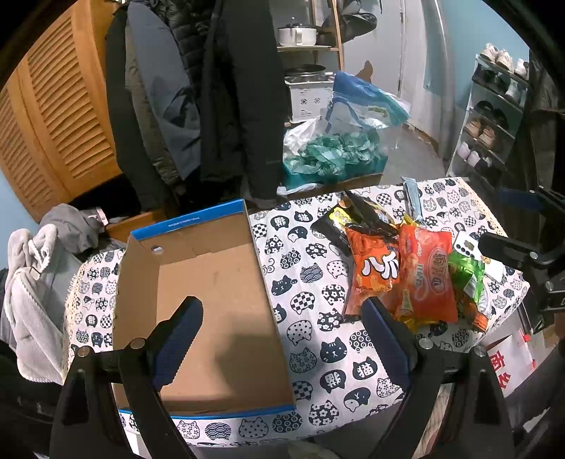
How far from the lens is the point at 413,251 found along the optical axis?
0.28 m

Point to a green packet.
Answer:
(466, 275)

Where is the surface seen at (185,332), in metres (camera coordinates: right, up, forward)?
(-0.044, -0.043, 0.086)

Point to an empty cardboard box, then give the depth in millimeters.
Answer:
[212,304], 352 millimeters

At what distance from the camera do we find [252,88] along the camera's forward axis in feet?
1.35

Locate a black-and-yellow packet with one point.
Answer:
(350, 219)

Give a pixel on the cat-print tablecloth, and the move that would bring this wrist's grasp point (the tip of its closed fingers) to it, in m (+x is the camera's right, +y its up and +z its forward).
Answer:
(311,282), offset (0.049, -0.039, 0.217)

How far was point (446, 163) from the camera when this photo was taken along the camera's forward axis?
3.872 feet

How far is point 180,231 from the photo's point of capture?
0.35m

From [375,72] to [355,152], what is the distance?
1431 mm

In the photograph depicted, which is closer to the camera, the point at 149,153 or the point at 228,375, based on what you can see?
the point at 228,375

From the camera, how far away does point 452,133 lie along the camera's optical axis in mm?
1033

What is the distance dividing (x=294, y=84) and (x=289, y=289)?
683 millimetres

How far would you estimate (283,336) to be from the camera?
311 mm

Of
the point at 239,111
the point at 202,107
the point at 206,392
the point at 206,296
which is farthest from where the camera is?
the point at 202,107

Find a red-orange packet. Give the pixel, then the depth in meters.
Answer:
(433, 279), 0.252 meters

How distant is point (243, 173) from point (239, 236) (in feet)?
1.13

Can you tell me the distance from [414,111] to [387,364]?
2.05 meters

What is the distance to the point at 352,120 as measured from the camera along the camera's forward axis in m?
0.52

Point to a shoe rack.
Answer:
(491, 113)

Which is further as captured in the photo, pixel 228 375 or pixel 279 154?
pixel 279 154

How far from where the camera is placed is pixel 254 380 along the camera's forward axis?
26.7 cm

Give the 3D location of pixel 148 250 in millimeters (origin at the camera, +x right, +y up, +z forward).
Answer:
(-262, -25, 370)
